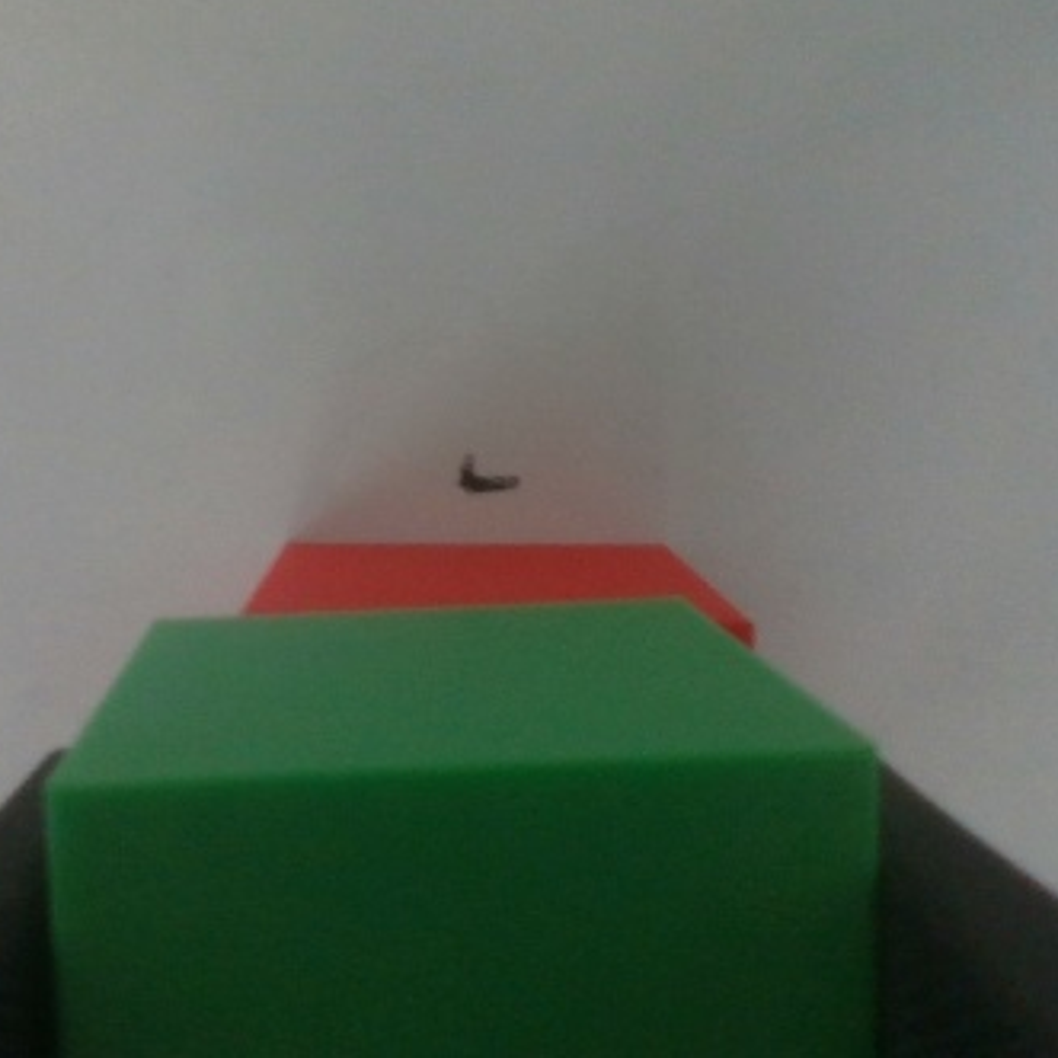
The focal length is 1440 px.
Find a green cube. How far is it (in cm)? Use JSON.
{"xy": [452, 832], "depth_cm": 8.7}
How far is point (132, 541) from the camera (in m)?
0.181
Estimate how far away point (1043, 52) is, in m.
0.175
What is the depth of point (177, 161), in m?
0.176
